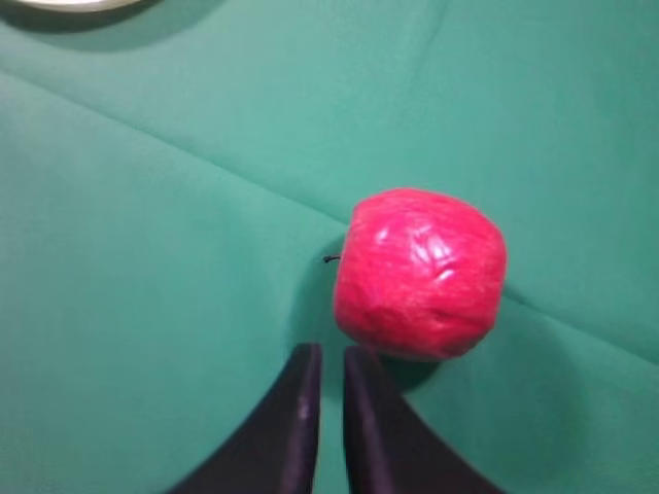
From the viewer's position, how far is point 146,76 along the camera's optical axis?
0.296 metres

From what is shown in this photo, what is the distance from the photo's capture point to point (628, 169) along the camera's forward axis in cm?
28.1

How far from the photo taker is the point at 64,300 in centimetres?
27.0

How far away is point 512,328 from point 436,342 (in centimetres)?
8.3

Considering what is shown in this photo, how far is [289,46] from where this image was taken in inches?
11.76

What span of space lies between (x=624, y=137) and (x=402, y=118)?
124 millimetres

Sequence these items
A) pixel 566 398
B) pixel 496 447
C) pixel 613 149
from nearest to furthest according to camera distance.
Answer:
pixel 496 447, pixel 566 398, pixel 613 149

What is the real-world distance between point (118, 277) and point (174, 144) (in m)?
0.079

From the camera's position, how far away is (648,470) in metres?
0.249

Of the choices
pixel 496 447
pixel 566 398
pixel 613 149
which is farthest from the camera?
pixel 613 149

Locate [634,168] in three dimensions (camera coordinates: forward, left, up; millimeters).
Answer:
(281, -168, 39)

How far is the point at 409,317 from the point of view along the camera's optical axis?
19.4cm

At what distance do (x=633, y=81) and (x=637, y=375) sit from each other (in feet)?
0.535

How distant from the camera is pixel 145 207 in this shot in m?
0.279

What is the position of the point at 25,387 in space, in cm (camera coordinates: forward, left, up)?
(26.1, 15.4, -7.6)

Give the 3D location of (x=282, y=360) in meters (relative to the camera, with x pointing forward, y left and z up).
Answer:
(0.262, 0.023, -0.063)

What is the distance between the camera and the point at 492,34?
0.982 feet

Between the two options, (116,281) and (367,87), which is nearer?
(116,281)

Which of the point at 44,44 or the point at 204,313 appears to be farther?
the point at 44,44

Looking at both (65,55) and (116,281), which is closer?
(116,281)

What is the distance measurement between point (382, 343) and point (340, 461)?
0.270 ft

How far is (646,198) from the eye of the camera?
0.278 metres

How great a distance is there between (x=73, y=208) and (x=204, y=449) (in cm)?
23.9
